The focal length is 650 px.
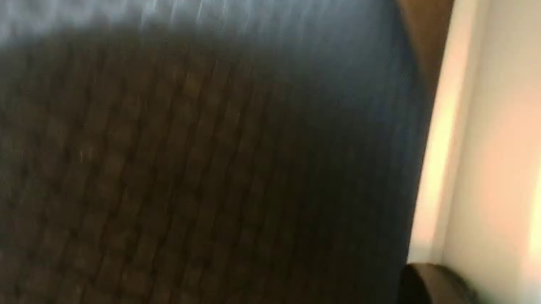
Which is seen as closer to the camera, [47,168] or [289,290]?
[47,168]

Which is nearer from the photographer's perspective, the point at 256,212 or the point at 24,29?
the point at 24,29

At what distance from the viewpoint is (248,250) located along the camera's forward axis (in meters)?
0.255

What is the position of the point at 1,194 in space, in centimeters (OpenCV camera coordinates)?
(-7.9, 1.2, 18.7)

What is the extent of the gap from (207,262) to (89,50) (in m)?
0.087

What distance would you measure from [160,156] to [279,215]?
6.4 cm

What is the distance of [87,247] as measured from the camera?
20.4 cm

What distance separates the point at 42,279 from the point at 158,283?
43 mm

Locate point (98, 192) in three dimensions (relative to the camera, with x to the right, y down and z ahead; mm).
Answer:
(-56, 13, 210)

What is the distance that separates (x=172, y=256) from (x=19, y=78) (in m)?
0.080

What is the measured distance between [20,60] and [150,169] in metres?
0.058

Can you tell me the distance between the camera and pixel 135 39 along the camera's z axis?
0.750ft

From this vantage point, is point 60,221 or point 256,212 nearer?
point 60,221

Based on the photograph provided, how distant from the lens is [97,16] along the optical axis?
0.219m

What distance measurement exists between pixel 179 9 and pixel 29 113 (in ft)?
0.249

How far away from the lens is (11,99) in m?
0.193

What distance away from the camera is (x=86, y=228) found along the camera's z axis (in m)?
0.204

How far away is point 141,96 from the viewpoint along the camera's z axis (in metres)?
0.227

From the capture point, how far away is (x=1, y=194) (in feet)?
0.613

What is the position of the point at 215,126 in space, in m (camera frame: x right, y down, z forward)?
(-0.021, -0.010, 0.251)

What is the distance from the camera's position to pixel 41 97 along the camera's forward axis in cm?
20.0
